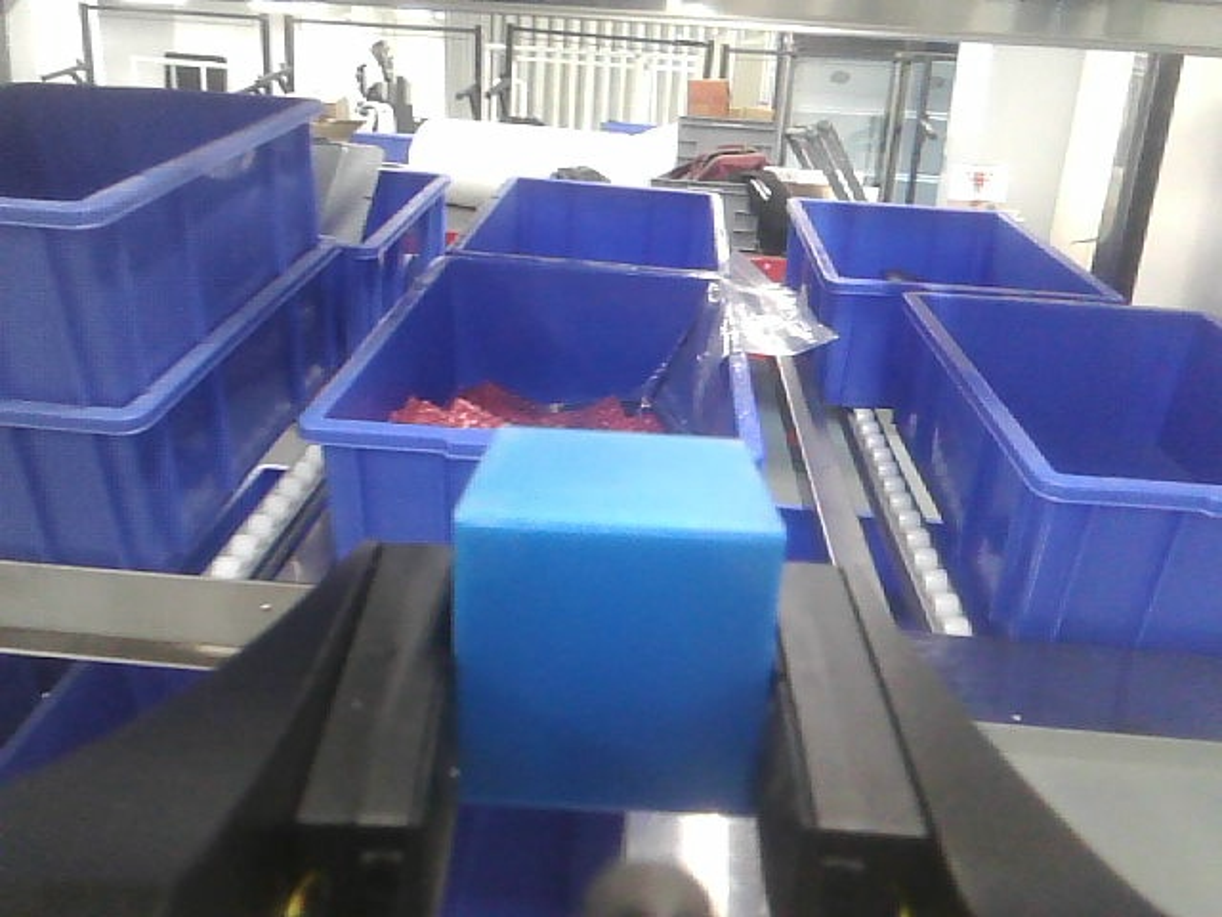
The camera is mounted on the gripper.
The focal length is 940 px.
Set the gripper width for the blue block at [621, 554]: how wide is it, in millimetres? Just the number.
32
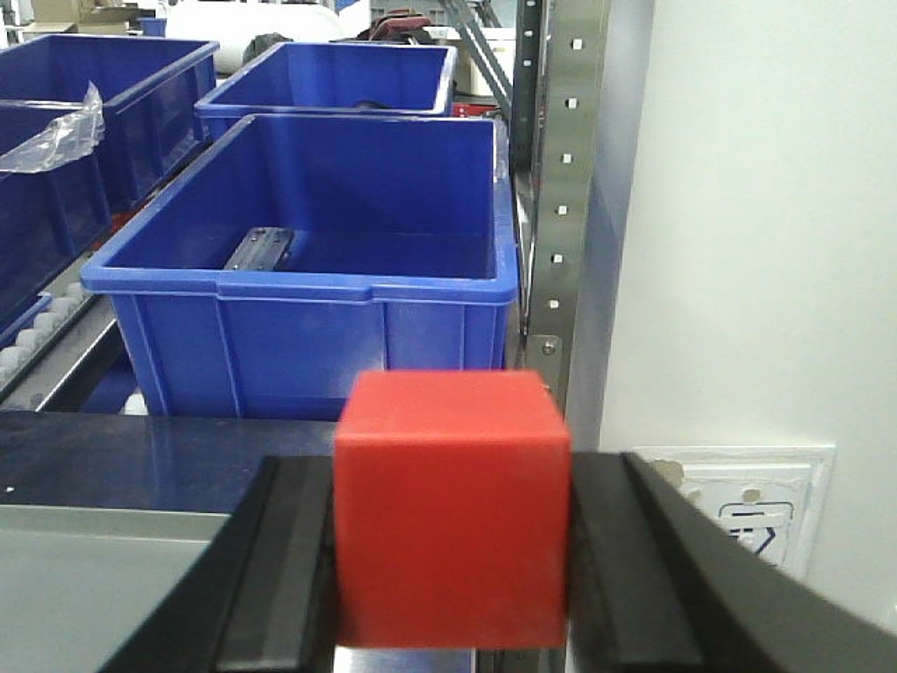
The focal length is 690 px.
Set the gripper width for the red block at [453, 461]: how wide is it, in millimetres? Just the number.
34
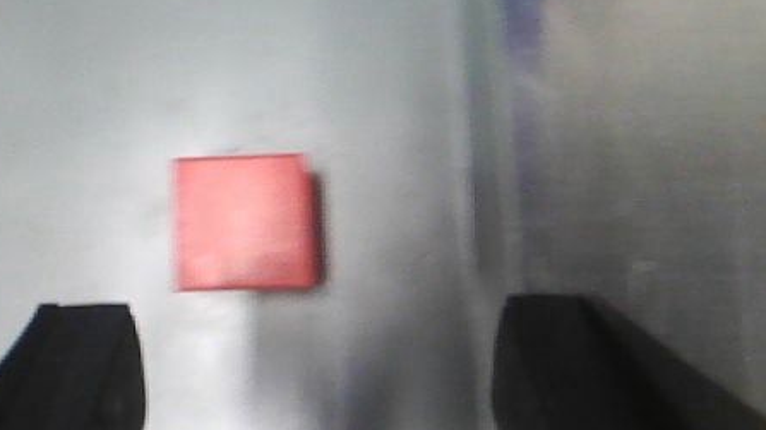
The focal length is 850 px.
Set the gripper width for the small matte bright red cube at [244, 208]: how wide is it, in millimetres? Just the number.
35
